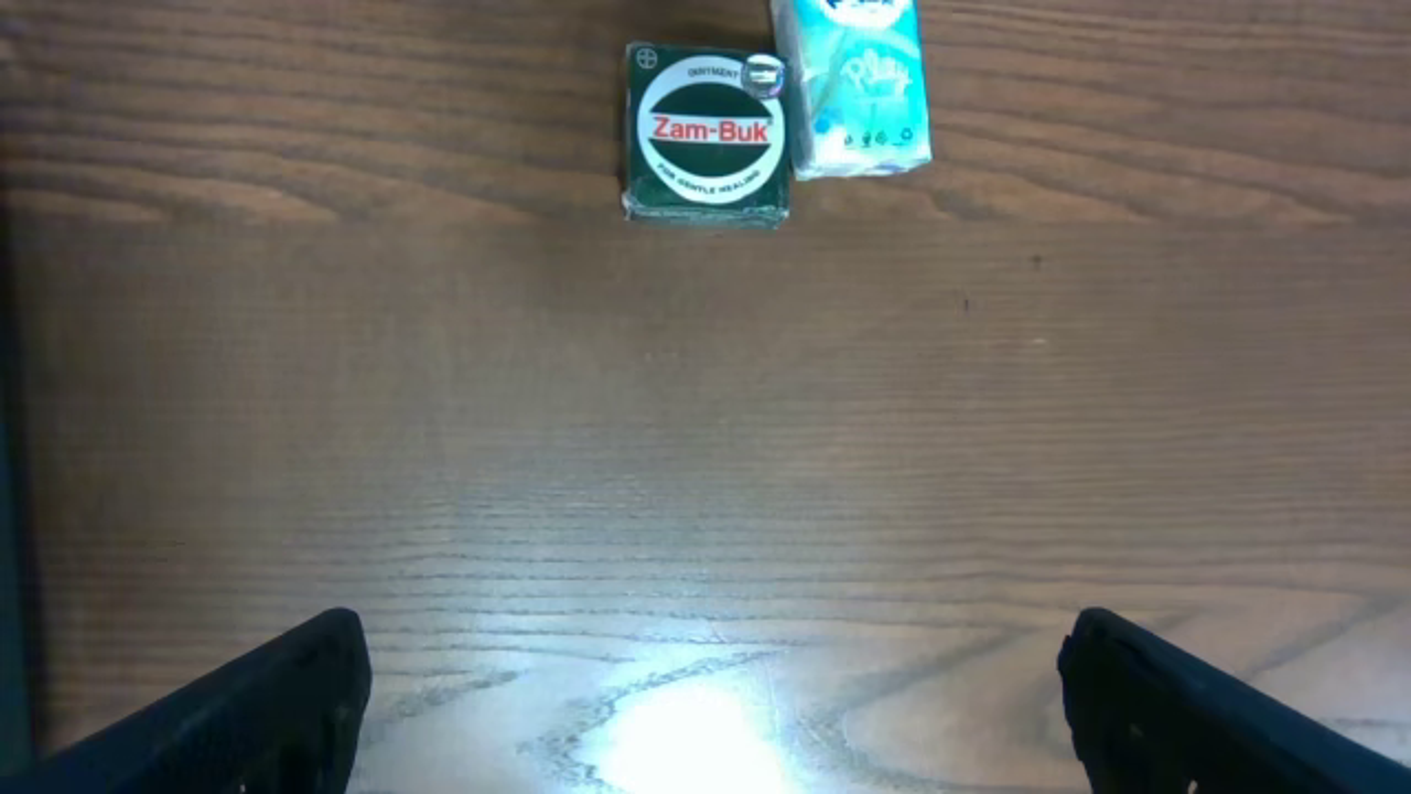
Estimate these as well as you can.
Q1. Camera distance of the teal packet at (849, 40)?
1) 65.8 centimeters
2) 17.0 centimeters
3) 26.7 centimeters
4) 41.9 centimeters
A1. 3) 26.7 centimeters

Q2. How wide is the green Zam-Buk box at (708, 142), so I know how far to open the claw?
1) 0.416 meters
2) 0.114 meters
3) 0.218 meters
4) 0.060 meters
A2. 4) 0.060 meters

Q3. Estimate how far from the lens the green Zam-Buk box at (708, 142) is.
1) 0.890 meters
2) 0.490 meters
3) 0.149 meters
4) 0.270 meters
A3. 4) 0.270 meters

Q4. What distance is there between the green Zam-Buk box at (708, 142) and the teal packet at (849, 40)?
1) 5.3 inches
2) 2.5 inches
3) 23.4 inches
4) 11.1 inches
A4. 2) 2.5 inches

